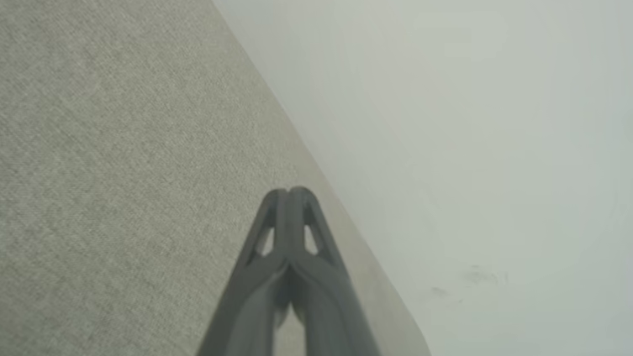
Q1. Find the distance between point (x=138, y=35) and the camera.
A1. 0.236 m.

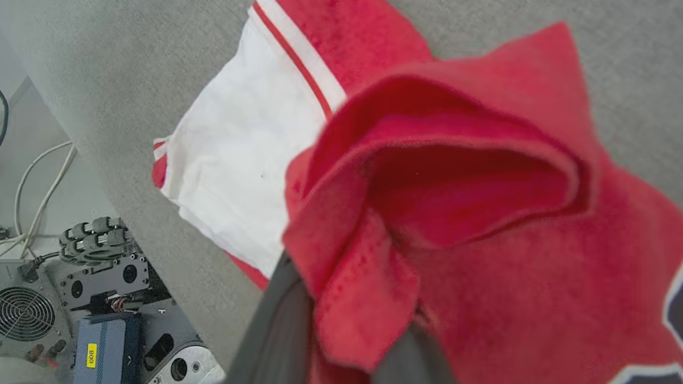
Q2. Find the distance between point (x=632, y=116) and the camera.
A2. 0.152 m.

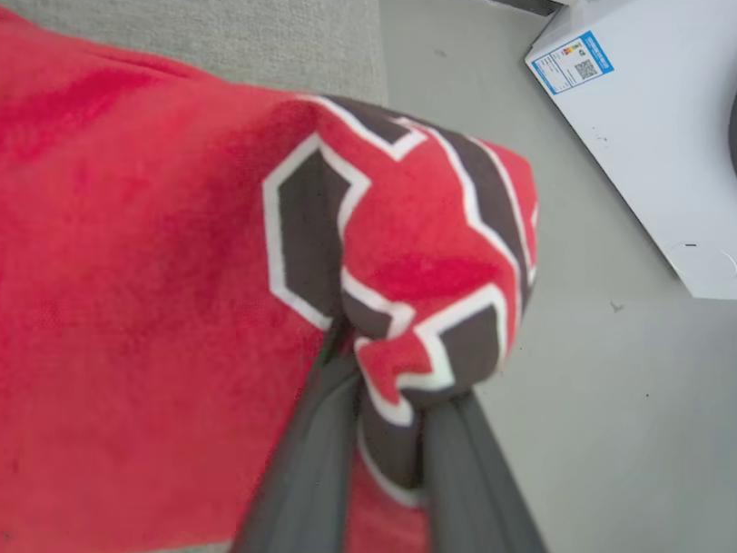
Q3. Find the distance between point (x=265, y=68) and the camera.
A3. 0.166 m.

